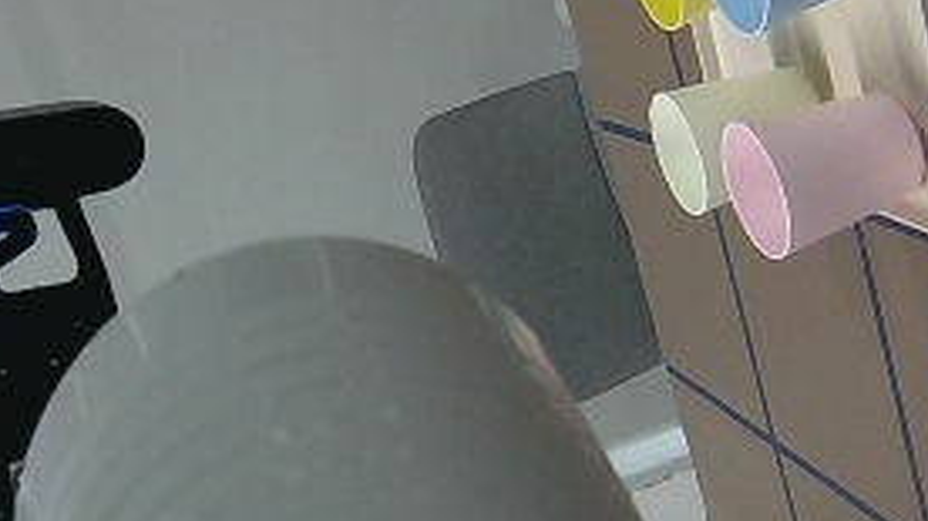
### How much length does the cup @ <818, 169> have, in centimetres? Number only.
9.6

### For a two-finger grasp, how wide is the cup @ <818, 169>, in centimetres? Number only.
6.2

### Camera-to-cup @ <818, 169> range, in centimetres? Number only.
79.2

